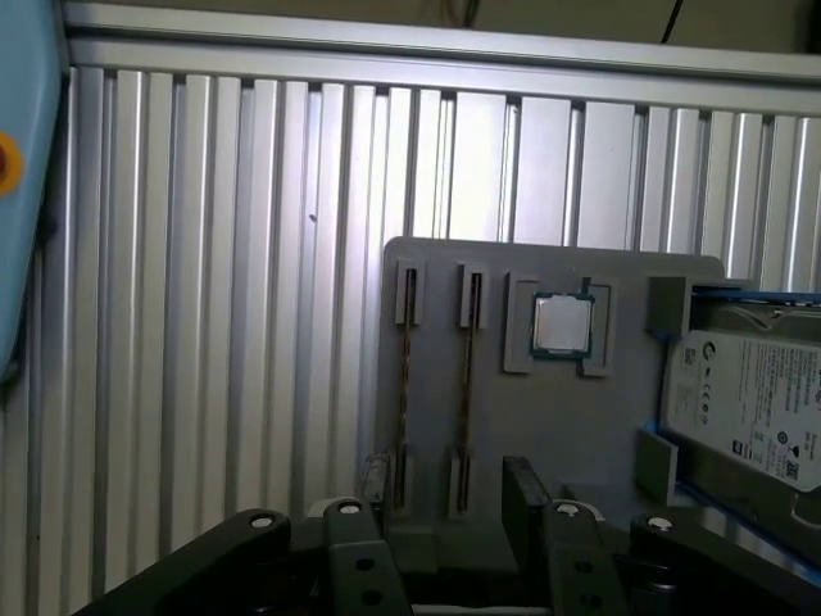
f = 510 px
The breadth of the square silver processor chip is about 1.3 inches.
